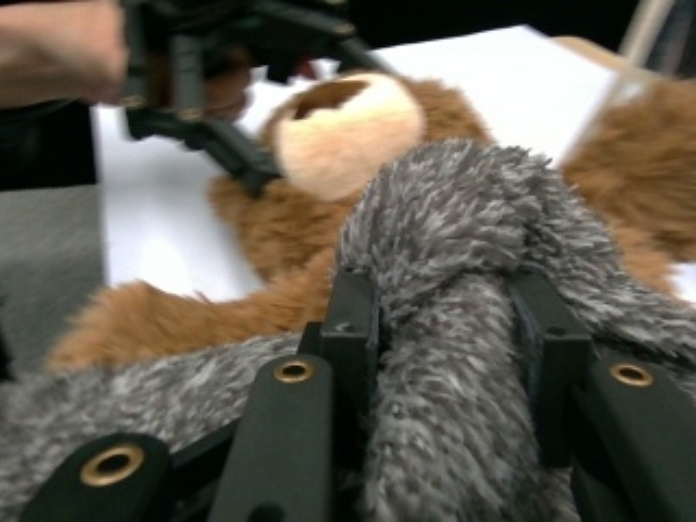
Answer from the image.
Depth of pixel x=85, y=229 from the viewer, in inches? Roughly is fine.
55 in
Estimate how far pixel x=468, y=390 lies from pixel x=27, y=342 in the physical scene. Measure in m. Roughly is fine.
1.30 m
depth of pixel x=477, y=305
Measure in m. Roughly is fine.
0.08 m
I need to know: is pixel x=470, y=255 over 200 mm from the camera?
Nope
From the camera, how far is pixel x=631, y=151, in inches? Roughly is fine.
6 in
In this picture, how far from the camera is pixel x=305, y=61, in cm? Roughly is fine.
25 cm
